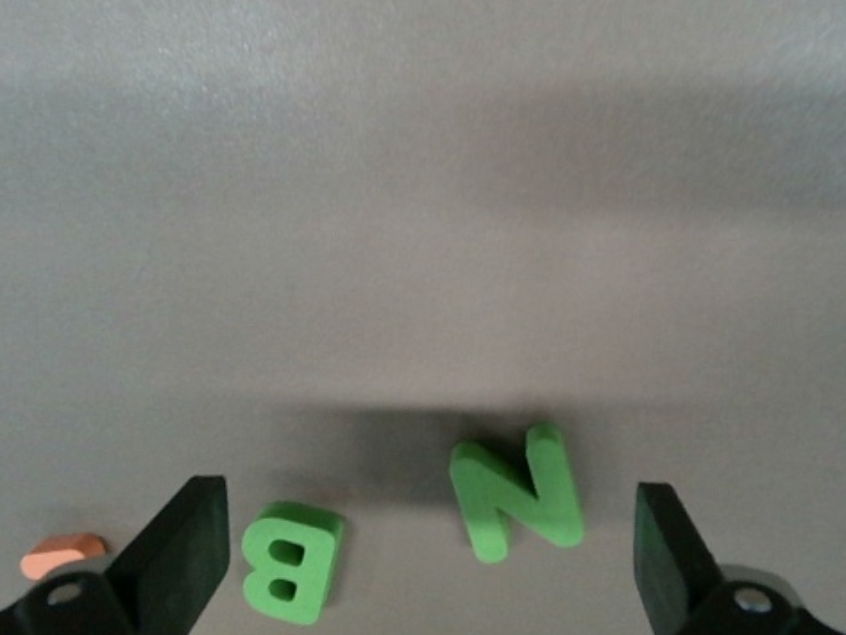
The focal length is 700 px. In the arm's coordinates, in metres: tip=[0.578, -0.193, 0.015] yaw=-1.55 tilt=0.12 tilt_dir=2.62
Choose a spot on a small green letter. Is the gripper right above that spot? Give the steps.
Small green letter: pixel (492, 491)
Spot straight below the gripper: (442, 467)
Offset right in the image ≈ 0.014 m
Offset up in the image ≈ -0.001 m
Image right, in the arm's axes = (cos(yaw), sin(yaw)) = (cos(-1.55), sin(-1.55)) = (0.021, -1.000)
Image up, in the arm's axes = (-sin(yaw), cos(yaw)) = (1.000, 0.021)
Move = offset right × image right + offset up × image up = 0.014 × (0.021, -1.000) + (-0.001) × (1.000, 0.021) = (-0.001, -0.014) m
New position = tip + move = (0.578, -0.193) + (-0.001, -0.014) = (0.577, -0.207) m
Length of the move = √((-0.001)² + (-0.014)²) = 0.014 m
Lined up (within 0.02 m)? 0.014 < 0.02, so yes
